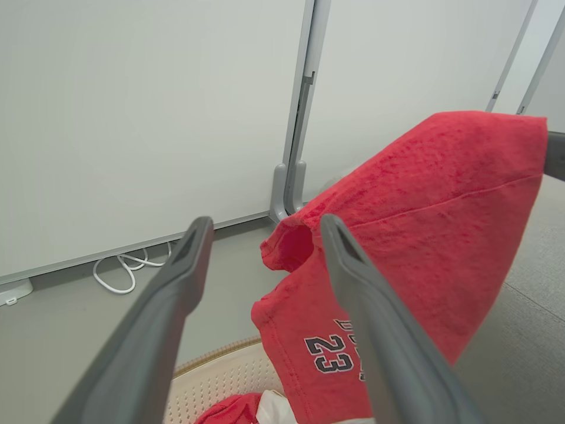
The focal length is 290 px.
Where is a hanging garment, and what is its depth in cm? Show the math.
Location: (416, 235)
Edge pixels: (352, 172), (470, 339)
Apparent size = √((470 − 352)² + (339 − 172)²) = 204 px
Physical size ≈ 13.5 cm
Distance = focal length × physical size ÷ apparent size = 290 × 13.5 ÷ 204 = 19.2 cm
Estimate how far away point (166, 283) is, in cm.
7.4
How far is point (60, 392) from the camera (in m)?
0.49
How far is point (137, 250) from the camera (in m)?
0.82
